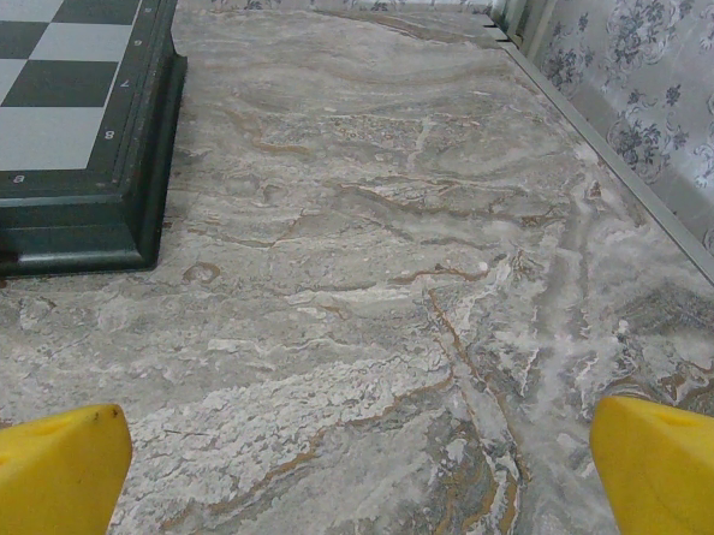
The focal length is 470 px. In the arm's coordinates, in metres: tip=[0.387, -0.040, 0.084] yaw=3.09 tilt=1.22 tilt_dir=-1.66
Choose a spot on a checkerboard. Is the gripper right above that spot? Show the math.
Checkerboard: at (78, 72)
Where the gripper would land: (341, 518)
Offset right in the picture ≈ -0.127 m
Offset up in the picture ≈ 0.168 m
Picture right, in the arm's axes = (cos(yaw), sin(yaw)) = (cos(3.09), sin(3.09)) = (-0.999, 0.052)
Picture up, in the arm's axes = (-sin(yaw), cos(yaw)) = (-0.052, -0.999)
Move = offset right · picture right + offset up · picture up = -0.127 · (-0.999, 0.052) + 0.168 · (-0.052, -0.999) = (0.118, -0.174) m
New position = tip + move = (0.387, -0.040) + (0.118, -0.174) = (0.505, -0.214) m
Distance to move = √(0.118² + (-0.174)²) = 0.210 m
Lined up (within 0.02 m)? 0.210 ≥ 0.02, so no
